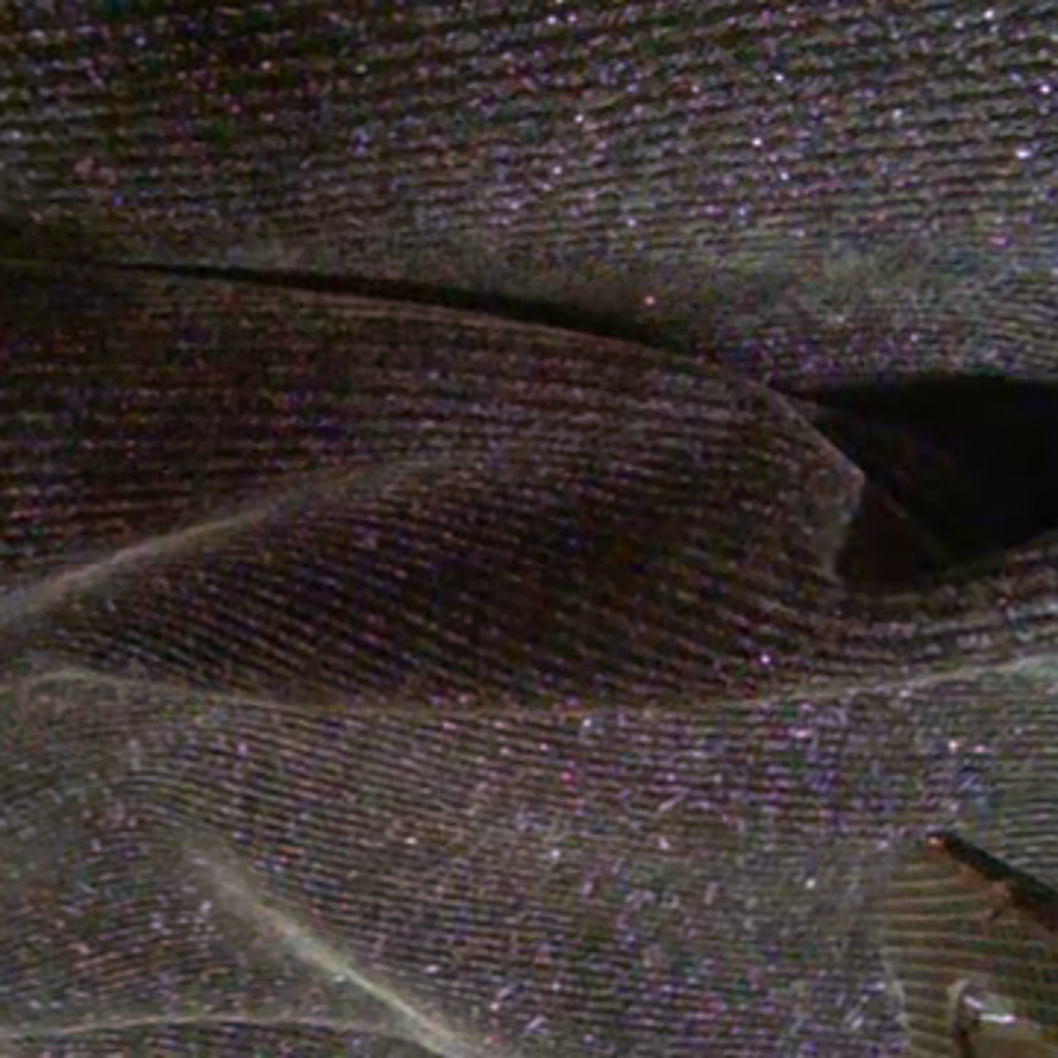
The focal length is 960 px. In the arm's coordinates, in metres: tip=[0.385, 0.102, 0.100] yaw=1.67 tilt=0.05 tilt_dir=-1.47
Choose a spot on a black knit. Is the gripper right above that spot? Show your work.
Black knit: at (442, 530)
Going straight down, the gripper lands at: (453, 680)
Offset right in the picture ≈ -0.002 m
Offset up in the picture ≈ 0.022 m
Picture right, in the arm's axes = (cos(yaw), sin(yaw)) = (cos(1.67), sin(1.67)) = (-0.099, 0.995)
Picture up, in the arm's axes = (-sin(yaw), cos(yaw)) = (-0.995, -0.099)
Move = offset right * picture right + offset up * picture up = -0.002 * (-0.099, 0.995) + 0.022 * (-0.995, -0.099) = (-0.022, -0.004) m
Target = tip + move = (0.385, 0.102) + (-0.022, -0.004) = (0.363, 0.098) m
Distance to move = sqrt((-0.022)^2 + (-0.004)^2) = 0.022 m
Lined up (within 0.02 m)? 0.022 >= 0.02, so no
